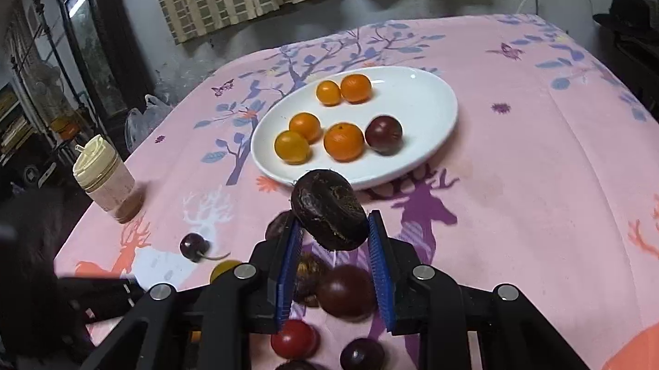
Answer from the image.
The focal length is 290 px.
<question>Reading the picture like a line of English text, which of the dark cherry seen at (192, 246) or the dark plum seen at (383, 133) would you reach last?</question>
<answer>The dark plum.</answer>
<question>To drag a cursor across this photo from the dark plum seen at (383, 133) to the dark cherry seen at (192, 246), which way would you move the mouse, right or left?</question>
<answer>Left.</answer>
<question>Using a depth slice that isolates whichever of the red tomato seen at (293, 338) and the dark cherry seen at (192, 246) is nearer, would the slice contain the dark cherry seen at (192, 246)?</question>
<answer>No.</answer>
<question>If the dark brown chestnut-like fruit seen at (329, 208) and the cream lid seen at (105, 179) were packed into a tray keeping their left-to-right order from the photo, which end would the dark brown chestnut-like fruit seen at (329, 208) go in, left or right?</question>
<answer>Right.</answer>
